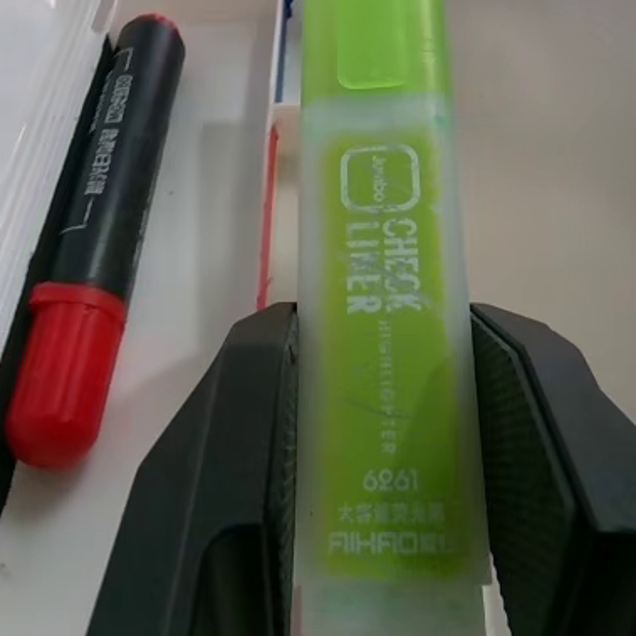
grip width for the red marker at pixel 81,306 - 0.7 inches
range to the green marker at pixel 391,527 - 3.2 inches
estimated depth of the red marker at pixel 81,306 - 5.2 inches
